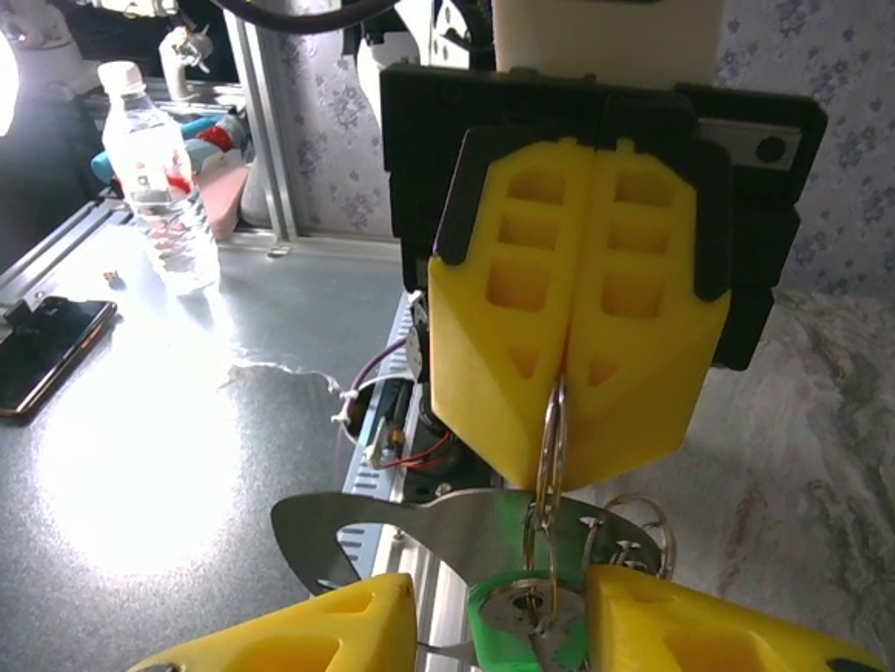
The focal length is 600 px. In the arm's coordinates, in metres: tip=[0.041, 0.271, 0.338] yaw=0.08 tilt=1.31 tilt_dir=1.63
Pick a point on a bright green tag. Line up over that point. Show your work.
Bright green tag: at (516, 632)
Going straight down, the gripper lands at: (492, 670)
Offset right in the picture ~ 0.004 m
Offset up in the picture ~ 0.005 m
Picture right, in the arm's axes = (cos(yaw), sin(yaw)) = (cos(0.08), sin(0.08)) = (0.997, 0.080)
Picture up, in the arm's axes = (-sin(yaw), cos(yaw)) = (-0.080, 0.997)
Move = offset right * picture right + offset up * picture up = 0.004 * (0.997, 0.080) + 0.005 * (-0.080, 0.997) = (0.004, 0.005) m
New position = tip + move = (0.041, 0.271) + (0.004, 0.005) = (0.045, 0.276) m
Length of the move = sqrt(0.004**2 + 0.005**2) = 0.006 m
Lined up before the move (within 0.02 m)? 0.006 < 0.02, so yes
